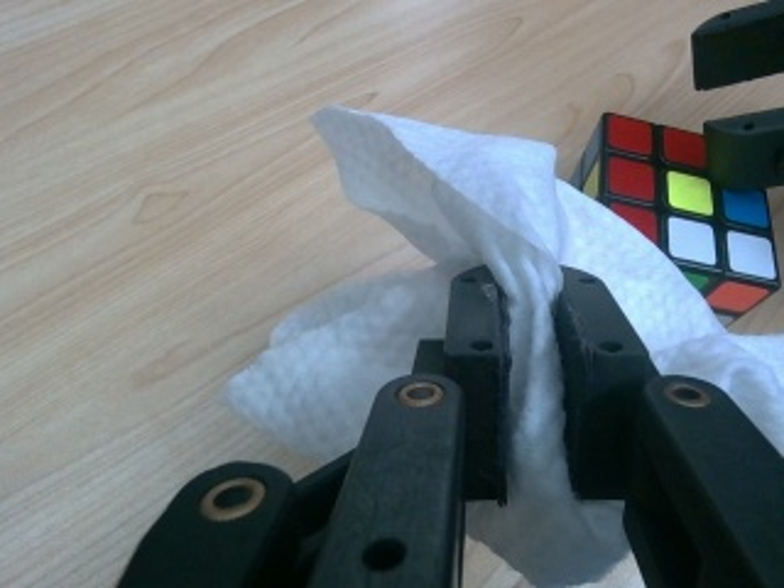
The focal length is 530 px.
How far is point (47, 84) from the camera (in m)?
0.216
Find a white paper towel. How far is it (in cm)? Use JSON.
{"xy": [459, 187], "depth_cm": 10.1}
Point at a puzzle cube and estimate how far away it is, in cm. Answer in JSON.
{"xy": [704, 221], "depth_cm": 16.5}
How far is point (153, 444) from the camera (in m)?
0.160
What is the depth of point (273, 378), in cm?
12.4
